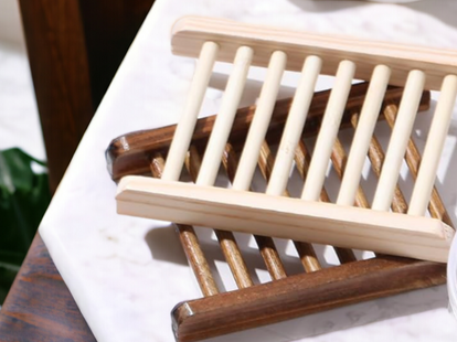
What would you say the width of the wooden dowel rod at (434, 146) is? Around 0.6 cm, I'd say.
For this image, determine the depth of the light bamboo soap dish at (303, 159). About 46.2 cm.
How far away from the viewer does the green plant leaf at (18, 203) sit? Looks like 64.6 cm.
